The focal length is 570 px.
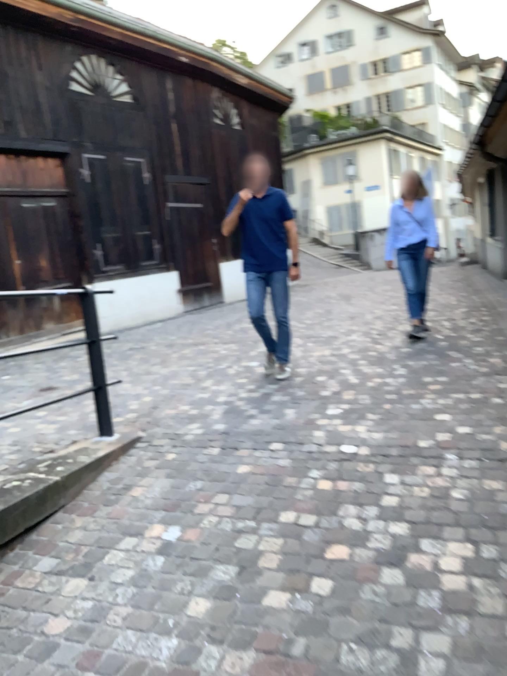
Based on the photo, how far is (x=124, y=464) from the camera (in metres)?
3.34

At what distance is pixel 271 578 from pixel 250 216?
3.13m

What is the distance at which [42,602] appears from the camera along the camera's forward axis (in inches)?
86.2

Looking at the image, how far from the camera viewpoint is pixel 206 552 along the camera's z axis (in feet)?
7.79

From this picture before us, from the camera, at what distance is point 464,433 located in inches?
126

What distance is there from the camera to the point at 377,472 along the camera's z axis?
2.85 m

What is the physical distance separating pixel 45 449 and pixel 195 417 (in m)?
1.01

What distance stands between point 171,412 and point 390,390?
1.60 meters

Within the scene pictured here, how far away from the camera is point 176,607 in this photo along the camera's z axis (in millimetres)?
2059

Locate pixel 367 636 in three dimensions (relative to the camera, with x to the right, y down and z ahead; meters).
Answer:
(0.36, 0.96, 1.79)

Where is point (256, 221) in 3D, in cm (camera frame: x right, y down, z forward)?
(3, -89, 465)

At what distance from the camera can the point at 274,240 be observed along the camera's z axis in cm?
462

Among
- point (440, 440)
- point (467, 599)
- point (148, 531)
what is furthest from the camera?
point (440, 440)

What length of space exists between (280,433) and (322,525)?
1.12 metres

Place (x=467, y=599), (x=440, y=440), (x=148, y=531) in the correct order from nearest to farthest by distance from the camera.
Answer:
(x=467, y=599) → (x=148, y=531) → (x=440, y=440)

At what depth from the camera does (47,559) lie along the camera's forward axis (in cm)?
248

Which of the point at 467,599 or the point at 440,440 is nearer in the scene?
the point at 467,599

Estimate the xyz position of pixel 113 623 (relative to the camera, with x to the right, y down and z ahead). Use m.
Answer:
(-0.49, 1.04, 2.01)

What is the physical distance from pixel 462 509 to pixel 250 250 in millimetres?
2841

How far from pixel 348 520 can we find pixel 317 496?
27 cm

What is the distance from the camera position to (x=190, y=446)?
349 centimetres
